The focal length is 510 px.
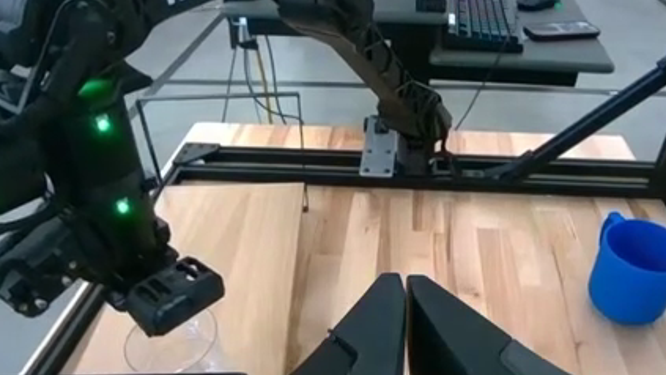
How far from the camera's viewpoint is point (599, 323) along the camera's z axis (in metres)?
0.547

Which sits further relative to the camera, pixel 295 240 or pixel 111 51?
pixel 295 240

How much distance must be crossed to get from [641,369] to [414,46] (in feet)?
2.545

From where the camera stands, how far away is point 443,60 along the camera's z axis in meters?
1.032

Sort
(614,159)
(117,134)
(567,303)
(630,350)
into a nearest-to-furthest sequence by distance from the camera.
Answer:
(117,134) < (630,350) < (567,303) < (614,159)

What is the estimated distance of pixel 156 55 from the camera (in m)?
3.523

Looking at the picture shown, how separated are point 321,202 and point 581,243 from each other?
0.362m

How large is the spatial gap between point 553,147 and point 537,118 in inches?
71.56

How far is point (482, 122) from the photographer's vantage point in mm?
2367

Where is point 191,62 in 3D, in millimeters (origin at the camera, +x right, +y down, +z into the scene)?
(-915, -809, 3383)

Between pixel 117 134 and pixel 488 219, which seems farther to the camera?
pixel 488 219

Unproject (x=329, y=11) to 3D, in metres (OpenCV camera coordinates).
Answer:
(-0.002, -0.165, 0.487)

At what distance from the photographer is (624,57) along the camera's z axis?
286.0cm

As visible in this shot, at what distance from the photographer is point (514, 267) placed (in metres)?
0.626

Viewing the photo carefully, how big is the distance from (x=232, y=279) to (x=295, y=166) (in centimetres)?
28.6

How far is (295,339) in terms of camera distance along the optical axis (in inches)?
21.81

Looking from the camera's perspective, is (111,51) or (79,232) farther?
(79,232)

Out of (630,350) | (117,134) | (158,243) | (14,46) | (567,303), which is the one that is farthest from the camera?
(567,303)

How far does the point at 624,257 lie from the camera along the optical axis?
0.566 meters

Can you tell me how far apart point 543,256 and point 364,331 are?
0.627 meters

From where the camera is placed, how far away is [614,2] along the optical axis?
3.643 metres

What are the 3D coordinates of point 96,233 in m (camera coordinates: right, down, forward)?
(-0.153, 0.030, 0.336)

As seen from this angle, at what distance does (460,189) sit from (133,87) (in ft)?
1.759
